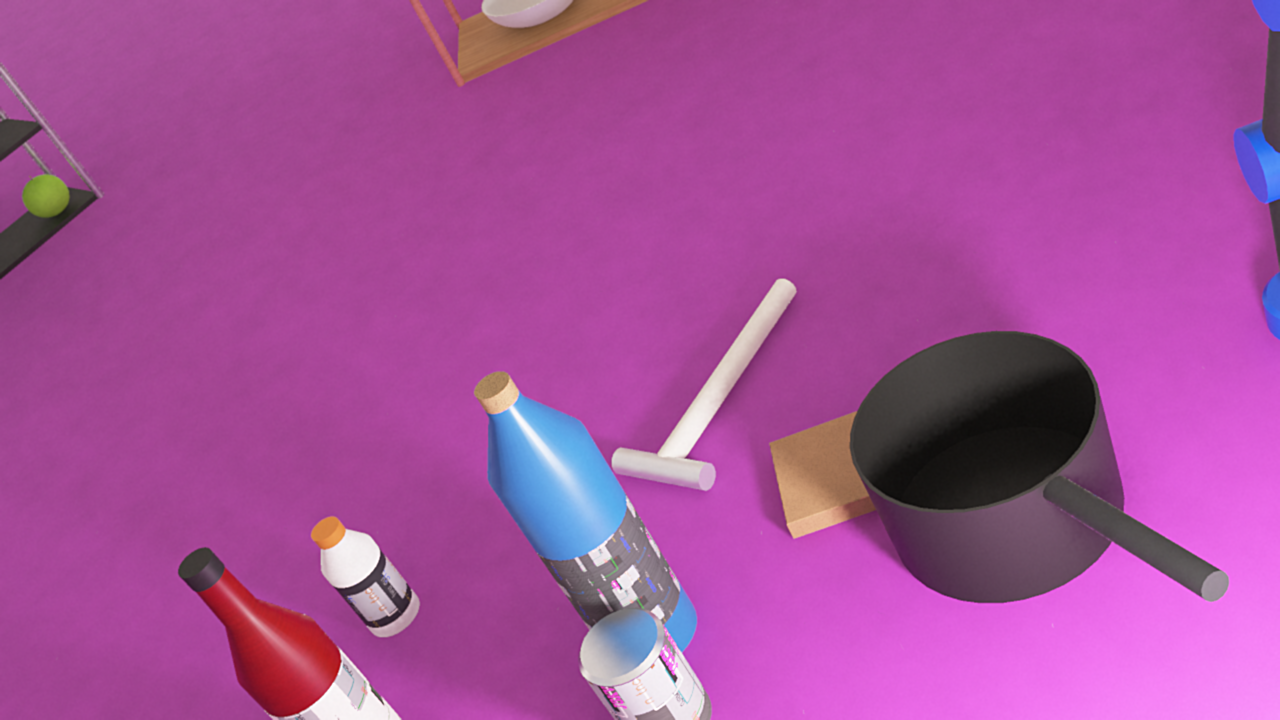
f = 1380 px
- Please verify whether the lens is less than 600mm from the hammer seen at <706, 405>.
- no
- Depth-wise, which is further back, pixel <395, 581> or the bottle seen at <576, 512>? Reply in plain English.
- Pixel <395, 581> is the farther one.
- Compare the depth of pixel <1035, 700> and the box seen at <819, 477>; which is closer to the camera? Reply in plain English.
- Pixel <1035, 700> sits closer.
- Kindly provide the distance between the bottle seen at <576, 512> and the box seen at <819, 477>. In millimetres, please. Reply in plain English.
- I'd say 276mm.
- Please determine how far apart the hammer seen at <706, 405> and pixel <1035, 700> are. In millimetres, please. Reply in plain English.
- It comes to 481mm.
